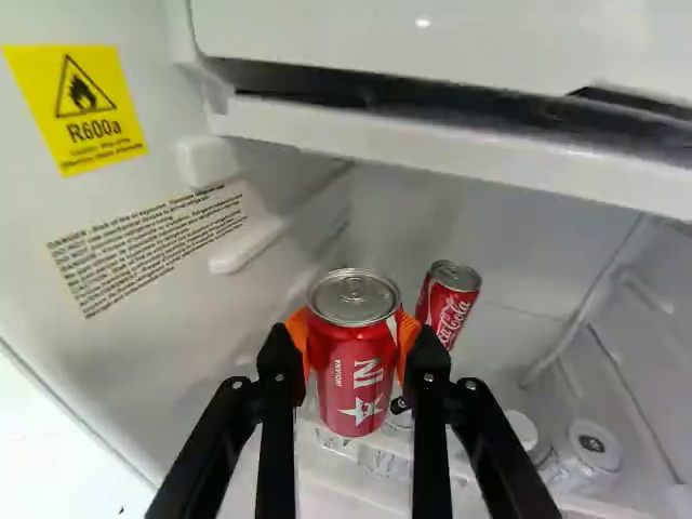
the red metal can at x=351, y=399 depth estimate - 15.3 centimeters
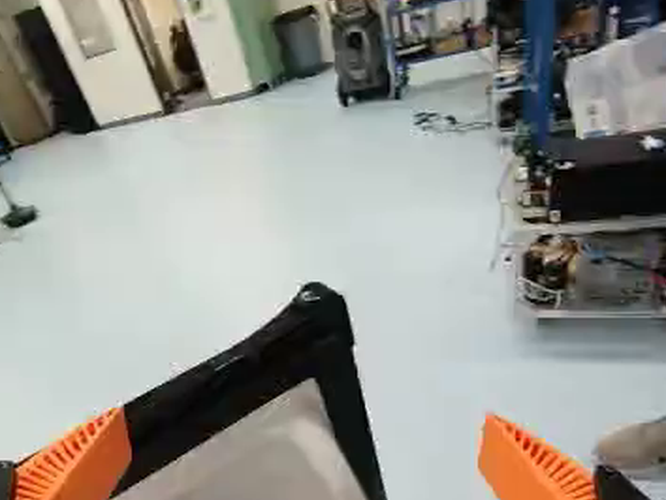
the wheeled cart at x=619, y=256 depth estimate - 122.1 centimeters
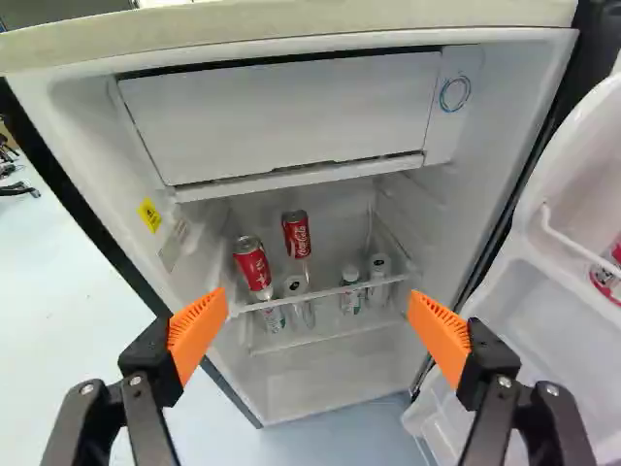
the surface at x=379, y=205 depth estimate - 62.4 centimeters
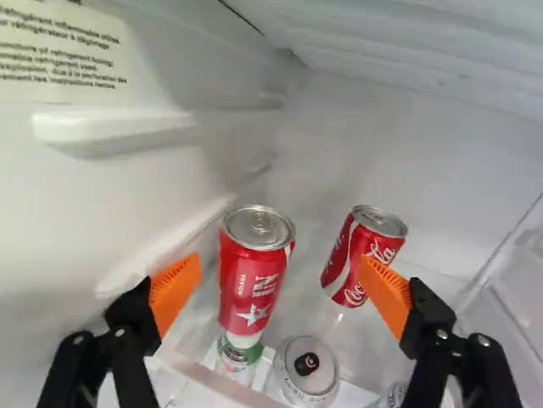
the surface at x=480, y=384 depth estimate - 8.2 centimeters
